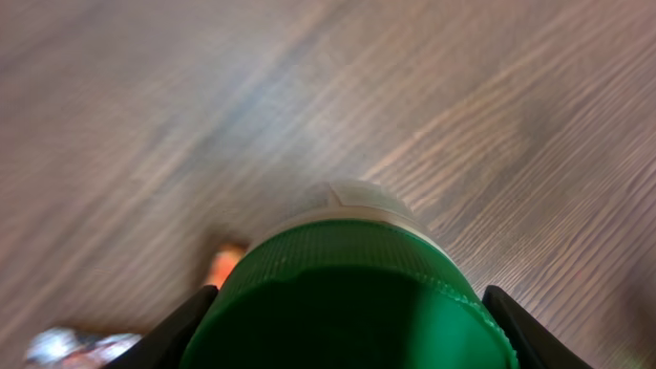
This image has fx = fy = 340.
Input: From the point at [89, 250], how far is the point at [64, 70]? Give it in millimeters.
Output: Approx. 123 millimeters.
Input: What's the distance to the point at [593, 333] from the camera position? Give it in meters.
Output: Approx. 0.312 meters.
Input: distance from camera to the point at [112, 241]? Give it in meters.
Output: Approx. 0.238 meters.
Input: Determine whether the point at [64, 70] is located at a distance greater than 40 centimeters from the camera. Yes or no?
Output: No.
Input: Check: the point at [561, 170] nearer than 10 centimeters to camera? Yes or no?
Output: No.
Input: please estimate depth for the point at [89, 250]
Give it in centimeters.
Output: Approx. 23.6 centimeters.
